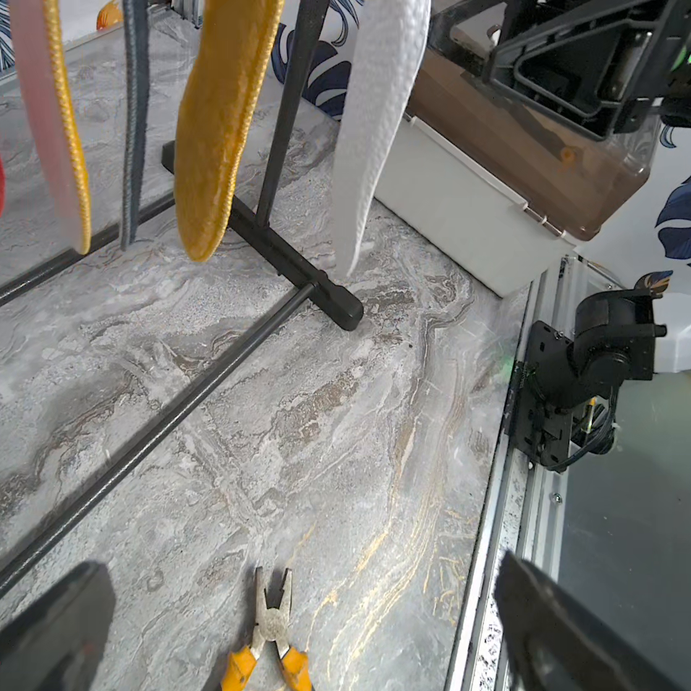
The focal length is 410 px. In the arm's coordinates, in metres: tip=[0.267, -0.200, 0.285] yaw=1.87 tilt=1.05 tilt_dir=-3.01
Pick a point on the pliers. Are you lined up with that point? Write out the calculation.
Pliers: at (269, 616)
Where the gripper would land, going straight down: (207, 613)
Gap right in the picture ≈ 0.045 m
Gap up in the picture ≈ -0.002 m
Picture right, in the arm's axes = (cos(yaw), sin(yaw)) = (cos(1.87), sin(1.87)) = (-0.295, 0.956)
Picture up, in the arm's axes = (-sin(yaw), cos(yaw)) = (-0.956, -0.295)
Move = gap right · picture right + gap up · picture up = 0.045 · (-0.295, 0.956) + (-0.002) · (-0.956, -0.295) = (-0.011, 0.044) m
Target = tip + move = (0.267, -0.200) + (-0.011, 0.044) = (0.256, -0.156) m
Length of the move = √((-0.011)² + 0.044²) = 0.045 m
Lined up (within 0.02 m)? 0.045 ≥ 0.02, so no
